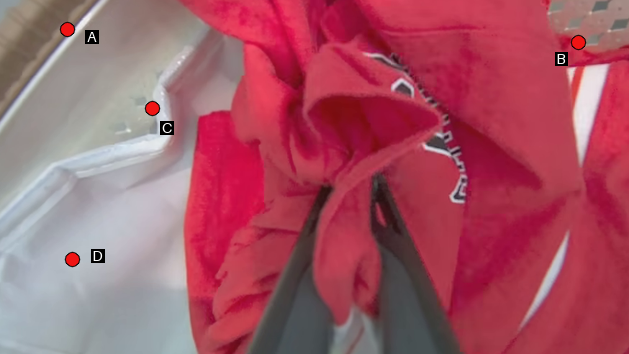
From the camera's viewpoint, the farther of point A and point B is point B.
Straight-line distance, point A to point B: 22.7 cm.
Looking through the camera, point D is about 15.6 cm away.
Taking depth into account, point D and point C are 7.6 cm apart.
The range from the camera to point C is 17.3 cm.
